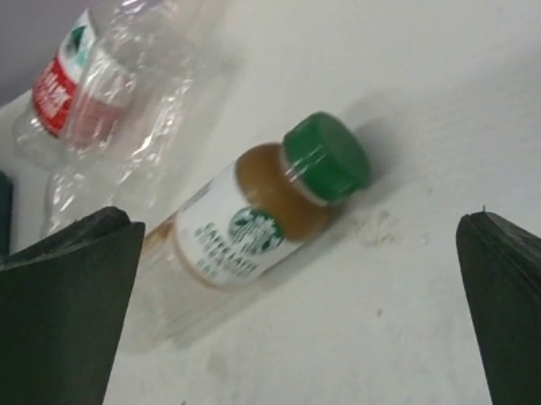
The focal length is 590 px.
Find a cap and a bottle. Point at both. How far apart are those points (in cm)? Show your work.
Cap: at (327, 157), depth ≈ 25.1 cm
Bottle: at (259, 211), depth ≈ 25.9 cm
Offset across the image ≈ 3.8 cm
Depth offset = 25.9 − 25.1 = 0.8 cm
Total distance = √(offset across the image² + depth offset²) = √(3.8² + 0.8²) = 3.9 cm
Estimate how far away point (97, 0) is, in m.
0.39
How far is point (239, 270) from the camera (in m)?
0.28
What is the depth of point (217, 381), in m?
0.32
